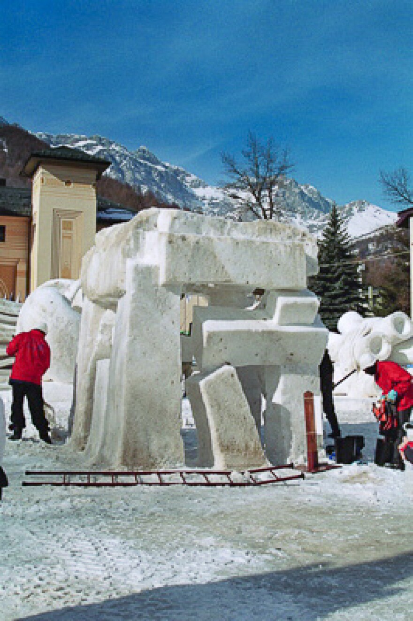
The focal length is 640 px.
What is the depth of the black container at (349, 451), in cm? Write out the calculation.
Opposite edges: (349, 435), (349, 464)
Physical span ≈ 29.0 cm
Span in pixels = 464 - 435 = 29 px
Distance = focal length × physical span / span in pixels = 640 × 29.0 / 29 = 640.0 cm
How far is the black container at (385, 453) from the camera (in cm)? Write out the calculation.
Opposite edges: (384, 438), (382, 466)
Physical span ≈ 27.2 cm
Span in pixels = √((384 - 382)² + (466 - 438)²) = 28 px
Distance = focal length × physical span / span in pixels = 640 × 27.2 / 28 = 621.7 cm
